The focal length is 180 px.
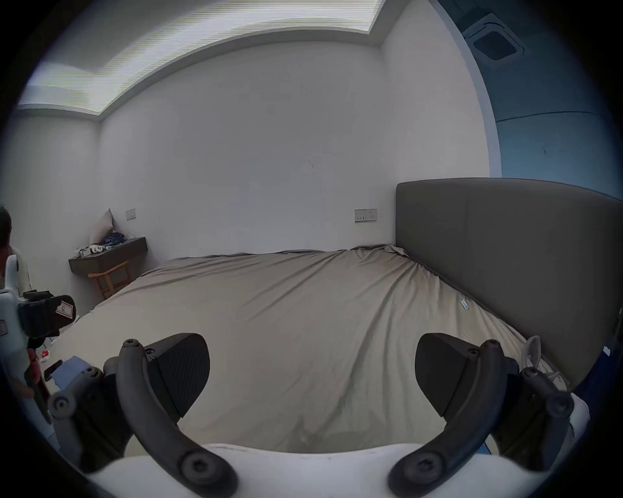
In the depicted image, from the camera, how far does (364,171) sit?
125.5 centimetres

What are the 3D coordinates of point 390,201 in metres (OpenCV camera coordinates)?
(0.618, -0.373, 1.321)

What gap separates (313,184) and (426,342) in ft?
4.276

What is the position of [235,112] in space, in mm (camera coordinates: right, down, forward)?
(-583, -1051, 1081)

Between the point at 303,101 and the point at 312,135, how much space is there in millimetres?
292

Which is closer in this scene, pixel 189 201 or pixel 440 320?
pixel 440 320

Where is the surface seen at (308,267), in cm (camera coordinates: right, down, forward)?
(-1.5, 10.7, 108.8)

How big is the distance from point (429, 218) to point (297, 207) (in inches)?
34.84

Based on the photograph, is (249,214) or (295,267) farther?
(249,214)

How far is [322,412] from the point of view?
11.37 inches

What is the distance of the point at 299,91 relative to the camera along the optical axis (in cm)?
105.6

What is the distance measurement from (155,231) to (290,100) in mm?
1610

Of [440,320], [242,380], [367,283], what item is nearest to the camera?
[242,380]

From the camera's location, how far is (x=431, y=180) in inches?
32.91

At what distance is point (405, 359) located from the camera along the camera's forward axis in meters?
0.397

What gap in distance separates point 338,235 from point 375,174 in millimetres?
542

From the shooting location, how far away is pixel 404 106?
1.065 meters

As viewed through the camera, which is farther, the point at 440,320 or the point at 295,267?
the point at 295,267

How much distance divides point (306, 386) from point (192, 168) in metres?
1.585

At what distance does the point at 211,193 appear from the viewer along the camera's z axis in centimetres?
125.6

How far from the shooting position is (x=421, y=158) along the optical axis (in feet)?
3.733

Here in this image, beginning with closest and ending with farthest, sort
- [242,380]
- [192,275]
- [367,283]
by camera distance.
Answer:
[242,380] < [367,283] < [192,275]

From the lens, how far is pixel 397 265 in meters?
1.035
